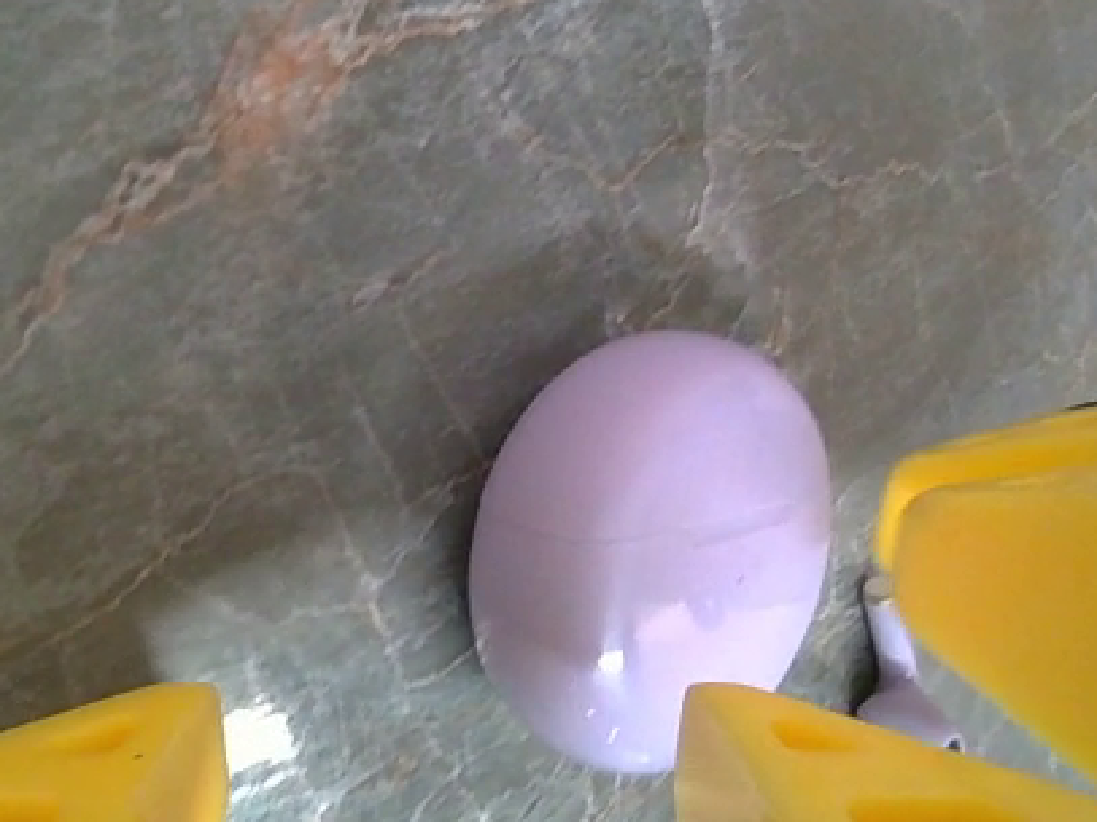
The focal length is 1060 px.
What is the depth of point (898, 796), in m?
0.069
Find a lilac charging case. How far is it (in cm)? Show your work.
Pixel: (653, 513)
Endpoints: (579, 758), (719, 338)
Span in pixels = √((719 − 579)² + (758 − 338)²) = 443 px
Real span ≈ 4.7 cm
Distance from the camera = focal length × real span / span in pixels = 1060 × 4.7 / 443 = 11.2 cm
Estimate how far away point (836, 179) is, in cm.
15.3
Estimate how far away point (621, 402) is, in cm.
10.7
